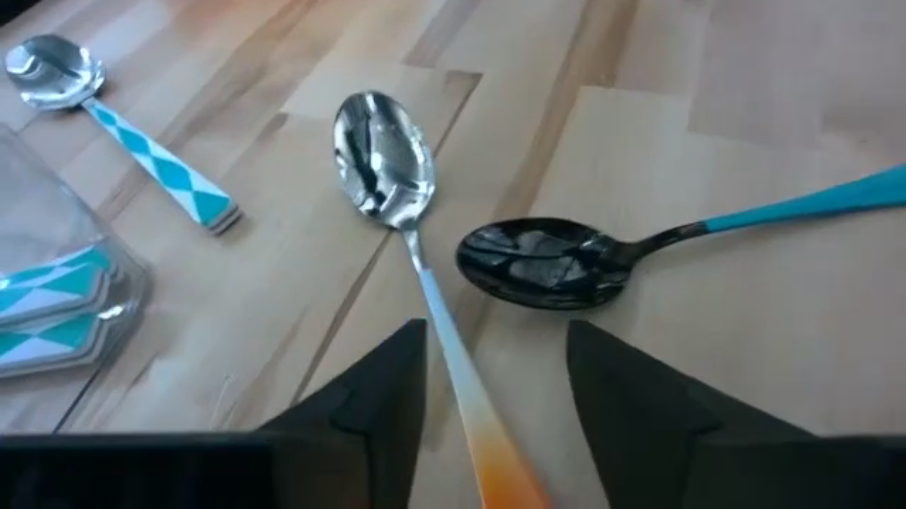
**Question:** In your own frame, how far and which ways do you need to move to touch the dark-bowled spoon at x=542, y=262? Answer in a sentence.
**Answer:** 1.4 cm right, 1.0 cm up and 2.6 cm forward to get there.

